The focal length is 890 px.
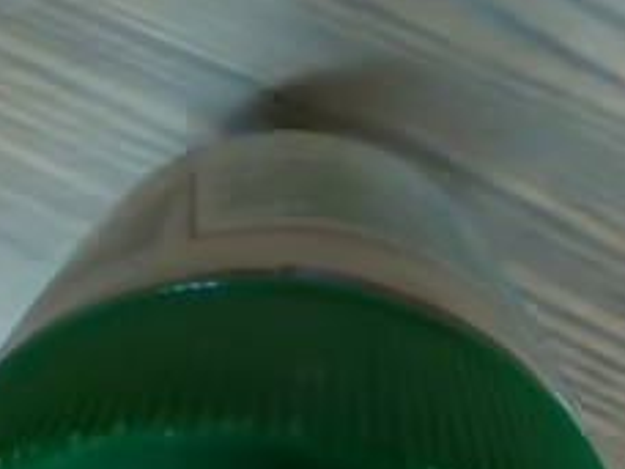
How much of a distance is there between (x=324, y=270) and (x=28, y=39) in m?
0.122

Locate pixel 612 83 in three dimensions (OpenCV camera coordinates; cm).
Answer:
(5.5, -2.8, 16.6)

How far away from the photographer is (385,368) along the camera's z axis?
63 mm

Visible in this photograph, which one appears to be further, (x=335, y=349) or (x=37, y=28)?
(x=37, y=28)

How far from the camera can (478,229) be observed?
0.178 meters

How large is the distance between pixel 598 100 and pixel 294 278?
11.5 centimetres

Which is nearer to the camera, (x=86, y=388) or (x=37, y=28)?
(x=86, y=388)

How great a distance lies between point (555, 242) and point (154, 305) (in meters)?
0.125

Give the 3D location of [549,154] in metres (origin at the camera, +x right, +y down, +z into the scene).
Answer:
(0.045, -0.015, 0.172)

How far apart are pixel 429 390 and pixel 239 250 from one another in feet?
0.071

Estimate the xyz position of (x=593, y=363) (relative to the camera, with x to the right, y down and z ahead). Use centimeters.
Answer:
(5.7, 2.6, 18.4)

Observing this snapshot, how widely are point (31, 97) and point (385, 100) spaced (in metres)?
0.071

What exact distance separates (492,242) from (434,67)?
0.121ft

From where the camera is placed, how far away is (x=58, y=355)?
6.4cm

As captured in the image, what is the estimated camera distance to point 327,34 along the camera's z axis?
168 millimetres

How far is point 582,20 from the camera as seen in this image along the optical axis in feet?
0.536

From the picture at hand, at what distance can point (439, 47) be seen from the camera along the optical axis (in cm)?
16.7

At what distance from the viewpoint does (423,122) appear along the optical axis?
6.76 inches

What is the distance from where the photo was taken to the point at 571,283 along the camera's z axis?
0.589ft

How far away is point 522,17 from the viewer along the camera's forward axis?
0.164m
